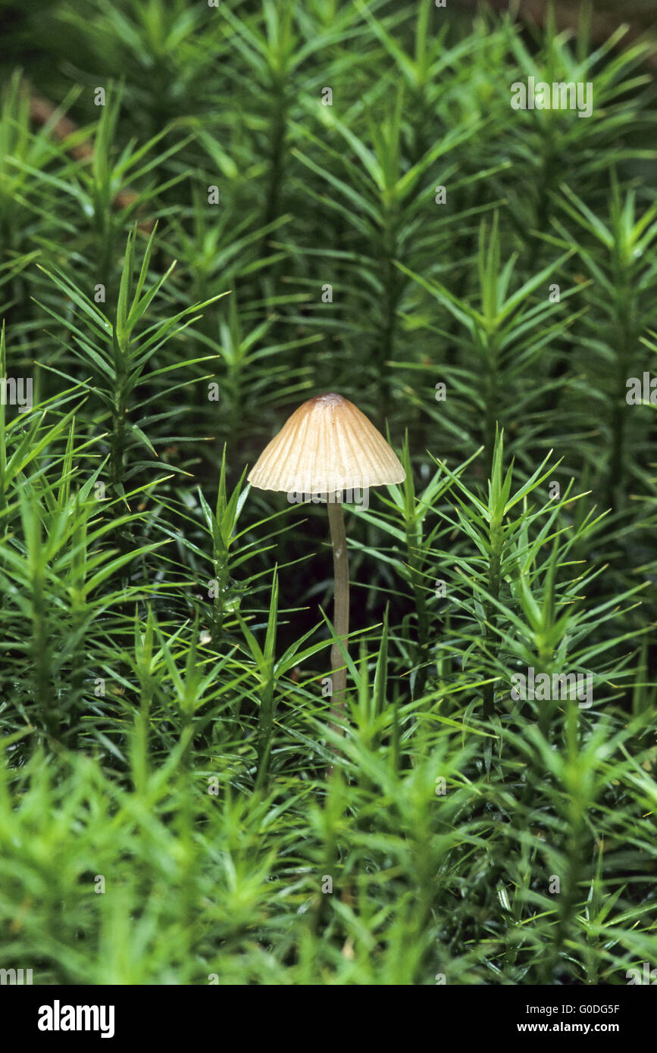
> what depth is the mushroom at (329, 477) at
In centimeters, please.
14.1 centimeters.
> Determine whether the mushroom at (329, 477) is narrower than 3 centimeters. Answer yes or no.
Yes.
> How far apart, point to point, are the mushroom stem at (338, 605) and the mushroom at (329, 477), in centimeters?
1.5 centimeters.
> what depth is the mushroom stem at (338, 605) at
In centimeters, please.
14.6 centimeters.
